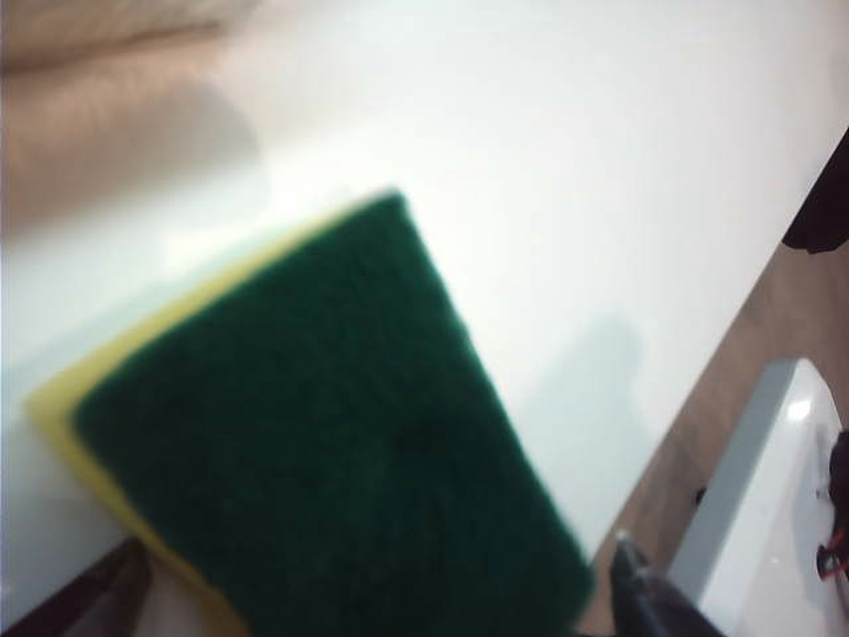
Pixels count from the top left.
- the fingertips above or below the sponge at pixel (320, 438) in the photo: Below.
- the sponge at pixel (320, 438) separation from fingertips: 1.4 in.
